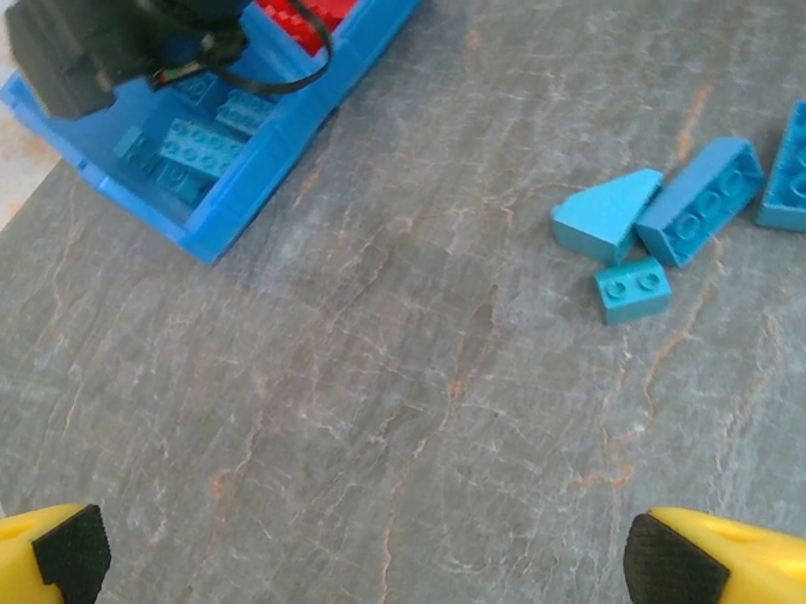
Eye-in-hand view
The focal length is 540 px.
How much space is there between your fingertips and the light blue lego at (721,179), in inches? -> 11.3 inches
Please report the distance between the fingertips and the blue bin at (206,220). (Unit: inches) -> 13.1 inches
